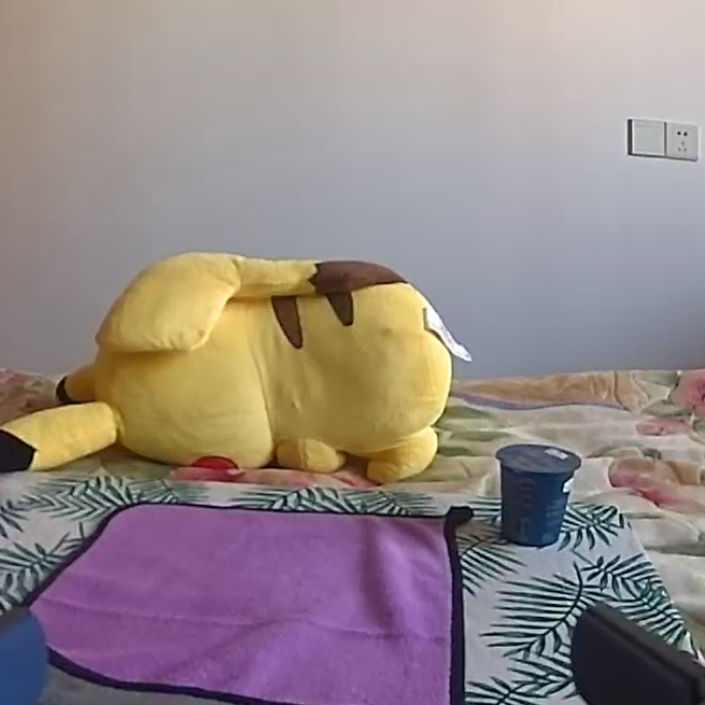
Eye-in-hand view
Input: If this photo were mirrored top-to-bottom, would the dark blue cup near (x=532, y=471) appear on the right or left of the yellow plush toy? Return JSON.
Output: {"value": "right"}
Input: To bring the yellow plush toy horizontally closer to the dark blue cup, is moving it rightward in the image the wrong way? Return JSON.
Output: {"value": "no"}
